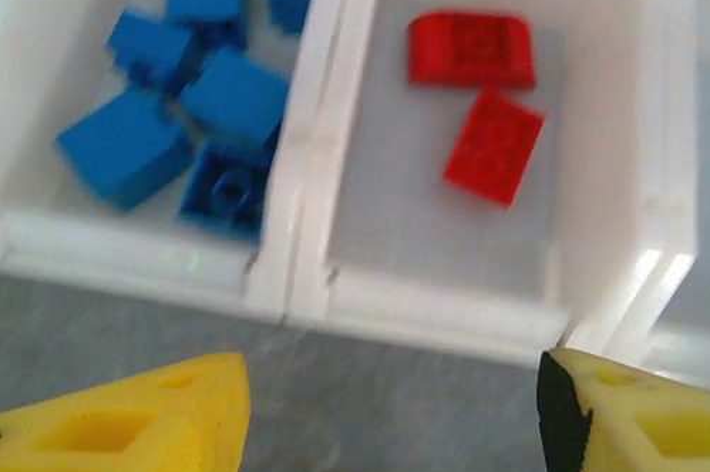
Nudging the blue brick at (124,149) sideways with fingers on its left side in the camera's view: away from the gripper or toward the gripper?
Toward the gripper.
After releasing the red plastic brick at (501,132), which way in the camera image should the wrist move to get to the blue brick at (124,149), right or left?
Left.
